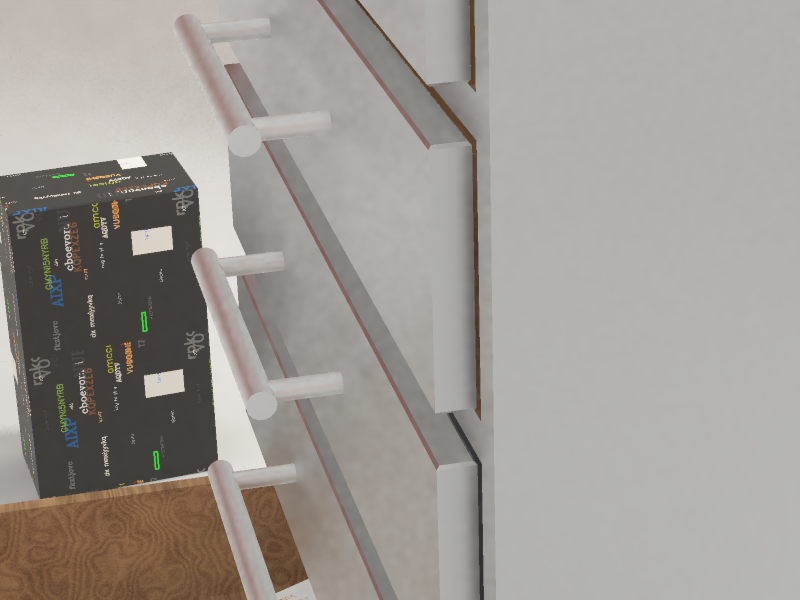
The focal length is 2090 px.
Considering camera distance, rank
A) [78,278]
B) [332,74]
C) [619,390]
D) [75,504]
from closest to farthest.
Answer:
[619,390] < [332,74] < [75,504] < [78,278]

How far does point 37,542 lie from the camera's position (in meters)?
1.005

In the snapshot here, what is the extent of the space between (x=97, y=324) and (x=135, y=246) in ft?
0.159

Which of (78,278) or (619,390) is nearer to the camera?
(619,390)

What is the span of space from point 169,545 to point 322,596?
20.1 centimetres

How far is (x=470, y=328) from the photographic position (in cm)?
57.6

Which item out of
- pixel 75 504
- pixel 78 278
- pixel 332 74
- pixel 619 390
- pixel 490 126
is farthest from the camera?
pixel 78 278

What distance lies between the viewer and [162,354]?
1154 millimetres

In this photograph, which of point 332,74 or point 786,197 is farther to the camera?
point 332,74

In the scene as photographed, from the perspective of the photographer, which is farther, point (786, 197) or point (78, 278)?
point (78, 278)

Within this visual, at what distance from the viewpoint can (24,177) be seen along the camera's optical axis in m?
1.145

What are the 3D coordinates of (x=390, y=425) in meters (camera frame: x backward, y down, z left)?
(-0.652, 0.039, 0.003)

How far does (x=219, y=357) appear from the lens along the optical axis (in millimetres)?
1330

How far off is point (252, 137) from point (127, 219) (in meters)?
0.450

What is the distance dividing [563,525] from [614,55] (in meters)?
0.136

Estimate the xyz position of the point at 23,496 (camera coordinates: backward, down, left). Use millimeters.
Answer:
(-1172, 110, 211)

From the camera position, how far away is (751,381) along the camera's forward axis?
0.581m

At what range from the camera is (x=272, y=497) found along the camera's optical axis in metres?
1.026

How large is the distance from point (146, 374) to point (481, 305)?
615 mm

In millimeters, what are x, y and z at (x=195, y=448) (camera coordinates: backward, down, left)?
(-1183, 84, 116)

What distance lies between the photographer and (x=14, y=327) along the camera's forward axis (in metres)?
1.150

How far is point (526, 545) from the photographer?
585mm

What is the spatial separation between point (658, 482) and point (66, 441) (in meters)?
0.625
